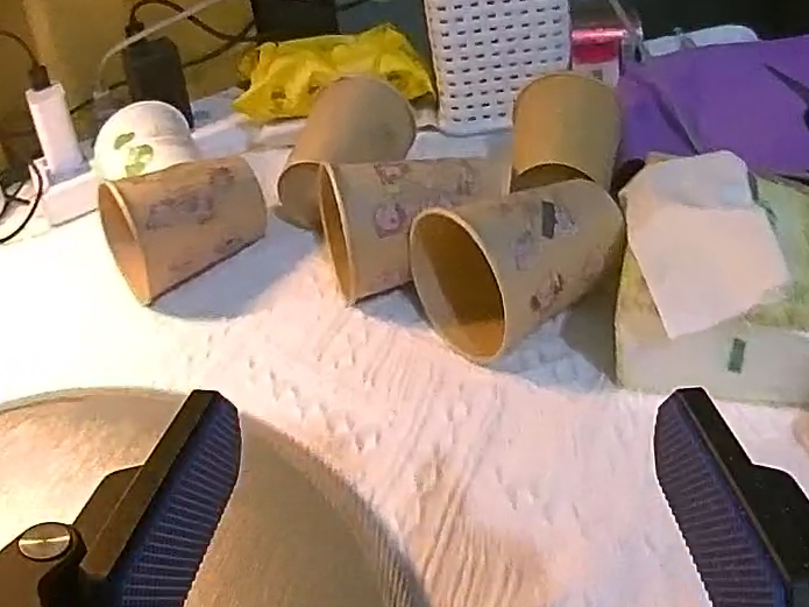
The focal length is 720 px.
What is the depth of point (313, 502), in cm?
25.6
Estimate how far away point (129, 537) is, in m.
0.077
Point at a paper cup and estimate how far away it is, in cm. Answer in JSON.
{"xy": [563, 246], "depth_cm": 30.4}
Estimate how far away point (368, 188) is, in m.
0.334
